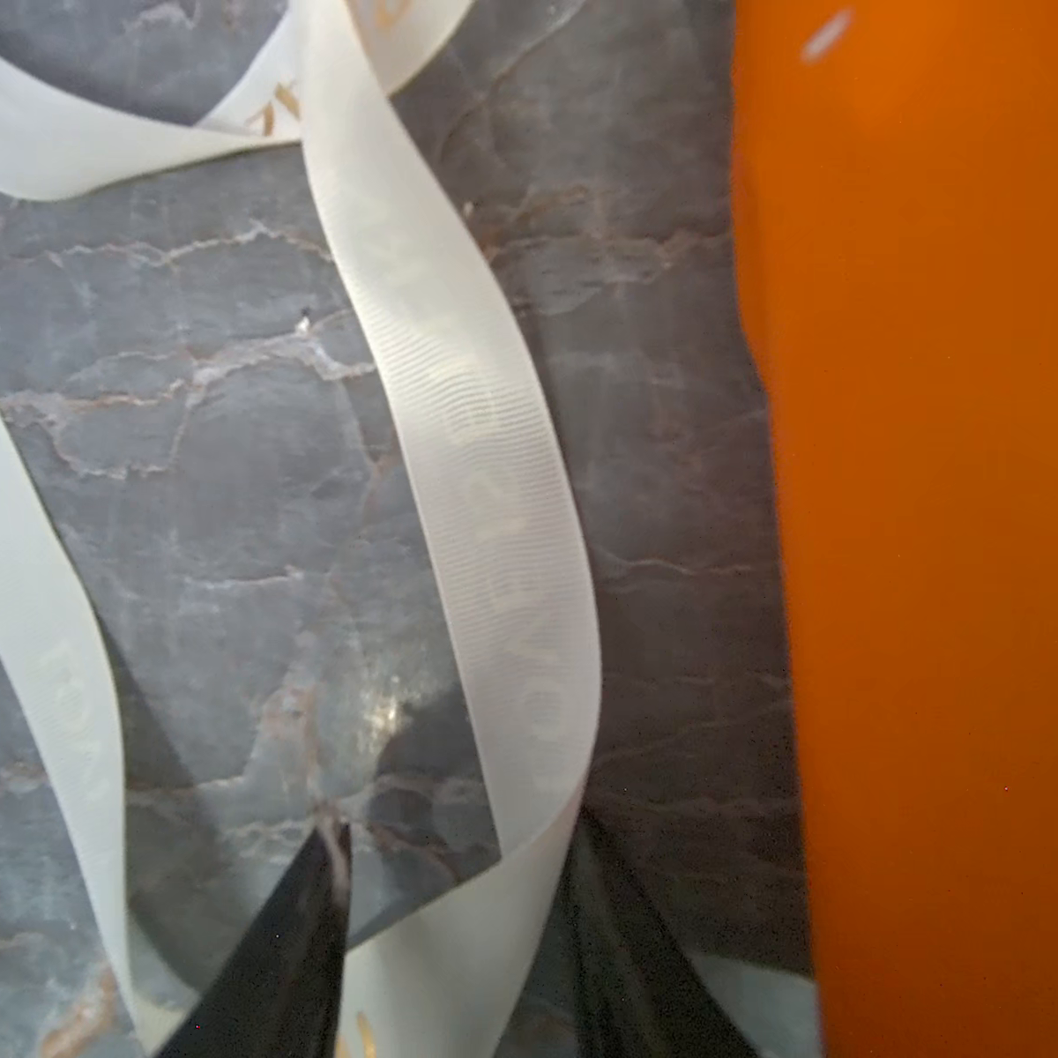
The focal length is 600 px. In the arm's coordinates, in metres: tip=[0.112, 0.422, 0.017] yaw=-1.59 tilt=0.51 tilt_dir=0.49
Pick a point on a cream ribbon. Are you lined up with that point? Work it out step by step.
Cream ribbon: at (432, 986)
Going straight down, the gripper lands at: (461, 823)
Gap right in the picture ≈ -0.005 m
Gap up in the picture ≈ -0.027 m
Picture right, in the arm's axes = (cos(yaw), sin(yaw)) = (cos(-1.59), sin(-1.59)) = (-0.019, -1.000)
Picture up, in the arm's axes = (-sin(yaw), cos(yaw)) = (1.000, -0.019)
Move = gap right * picture right + gap up * picture up = -0.005 * (-0.019, -1.000) + (-0.027) * (1.000, -0.019) = (-0.027, 0.006) m
Target = tip + move = (0.112, 0.422) + (-0.027, 0.006) = (0.085, 0.428) m
Length of the move = sqrt((-0.027)^2 + 0.006^2) = 0.028 m
Lined up (within 0.02 m)? 0.028 >= 0.02, so no
